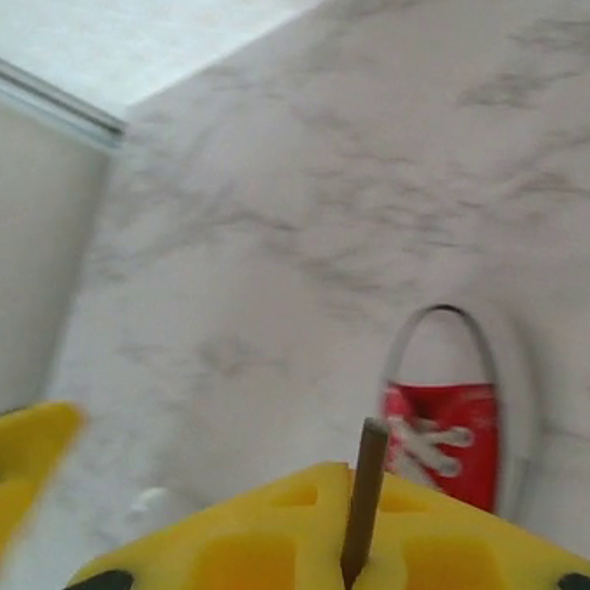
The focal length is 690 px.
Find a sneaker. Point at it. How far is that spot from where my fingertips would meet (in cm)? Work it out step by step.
Where the fingertips would meet: at (349, 503), depth ≈ 9.3 cm
Sneaker: at (456, 407), depth ≈ 33.8 cm
Forward = object depth - fingertip depth = 33.8 - 9.3 = 24.5 cm
Right of the fingertips ≈ 5.4 cm
Down from the fingertips ≈ 4.7 cm
Distance = sqrt(forward^2 + right^2 + down^2) = sqrt(24.5^2 + 5.4^2 + 4.7^2) = 25.5 cm
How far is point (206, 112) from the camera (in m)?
0.742
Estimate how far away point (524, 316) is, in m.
0.378
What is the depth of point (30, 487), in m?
0.278
